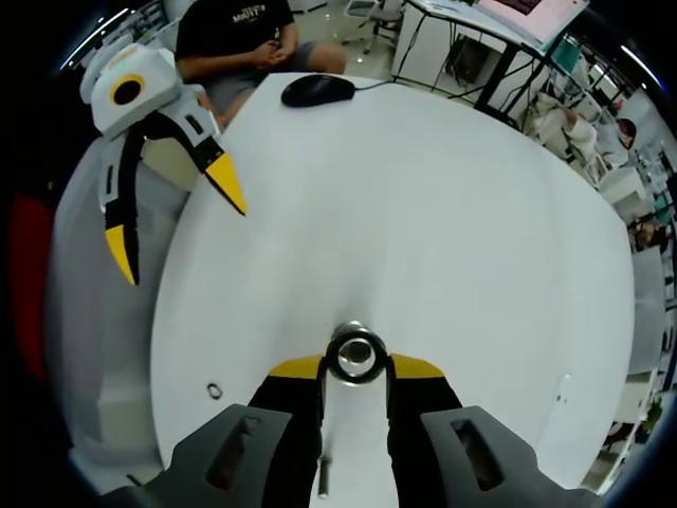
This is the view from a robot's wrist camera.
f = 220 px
Q: What's the z-distance of the large washer at (355, 356) from the camera?
A. 14 cm B. 8 cm C. 5 cm
A: A
Q: Distance from the large washer at (355, 356) to the black mouse at (318, 90)?
A. 14 cm B. 32 cm C. 50 cm D. 21 cm
A: B
Q: Depth reading at the black mouse at (318, 90)?
A. 16 cm B. 25 cm
A: B
Q: how far is it the spot at (359, 194) to the spot at (432, 143)
A. 10 cm B. 7 cm C. 14 cm
A: C
Q: Is the spot at (231, 135) more remote from the camera than the spot at (517, 327)?
A. No B. Yes
A: B
Q: how far away is the spot at (359, 194) from the camera in this shot
A. 24 cm B. 17 cm
A: A
Q: Is the spot at (176, 197) nearer to the camera than the spot at (432, 143), or the other way round?
A. the spot at (432, 143) B. the spot at (176, 197)
A: B
Q: Quick one: depth of the spot at (368, 132)?
A. 43 cm B. 26 cm
A: B
